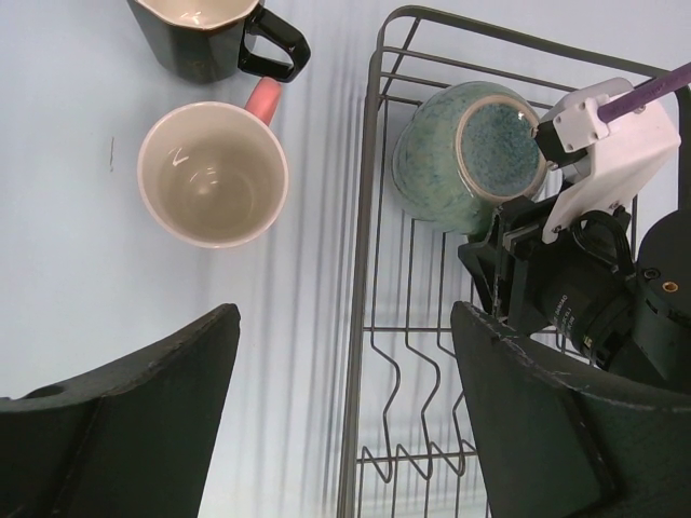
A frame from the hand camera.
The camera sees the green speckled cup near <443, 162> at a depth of 268 mm.
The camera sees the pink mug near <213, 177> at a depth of 322 mm.
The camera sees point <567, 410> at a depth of 70 mm.
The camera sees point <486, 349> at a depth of 111 mm.
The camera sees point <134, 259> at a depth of 313 mm.
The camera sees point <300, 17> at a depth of 347 mm.
